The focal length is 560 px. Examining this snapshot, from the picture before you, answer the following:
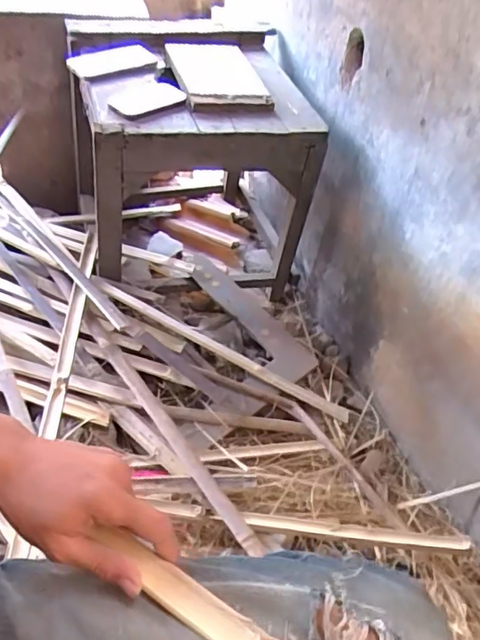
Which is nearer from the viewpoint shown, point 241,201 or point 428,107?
point 428,107

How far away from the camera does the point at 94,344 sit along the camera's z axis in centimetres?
106.8

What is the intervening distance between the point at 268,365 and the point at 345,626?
79.8 centimetres

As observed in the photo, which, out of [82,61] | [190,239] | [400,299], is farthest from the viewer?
[190,239]

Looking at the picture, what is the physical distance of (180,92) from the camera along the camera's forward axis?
104.9 cm

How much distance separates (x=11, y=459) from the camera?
38.7cm

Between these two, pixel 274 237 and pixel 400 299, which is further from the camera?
pixel 274 237

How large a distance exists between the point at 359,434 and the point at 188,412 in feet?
1.057

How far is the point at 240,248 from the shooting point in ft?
4.798

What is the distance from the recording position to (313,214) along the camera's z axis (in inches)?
48.48

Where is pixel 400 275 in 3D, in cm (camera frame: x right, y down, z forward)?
(27.9, -7.7, 97.5)

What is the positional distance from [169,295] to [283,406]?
1.224ft

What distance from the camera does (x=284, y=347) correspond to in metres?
1.158

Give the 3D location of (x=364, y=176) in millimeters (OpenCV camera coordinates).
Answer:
(227, -262, 1029)

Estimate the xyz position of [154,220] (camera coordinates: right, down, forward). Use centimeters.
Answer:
(-23.0, -26.5, 148.4)

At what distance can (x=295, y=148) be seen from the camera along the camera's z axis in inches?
40.14

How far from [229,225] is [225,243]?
4.9 cm

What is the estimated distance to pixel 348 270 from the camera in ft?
3.832

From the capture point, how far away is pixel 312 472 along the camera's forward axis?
0.970m

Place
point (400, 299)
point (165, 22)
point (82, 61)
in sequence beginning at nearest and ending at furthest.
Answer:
point (400, 299)
point (82, 61)
point (165, 22)

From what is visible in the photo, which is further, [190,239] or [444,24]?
[190,239]

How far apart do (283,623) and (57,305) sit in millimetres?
870

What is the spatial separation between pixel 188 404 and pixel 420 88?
68.2 centimetres
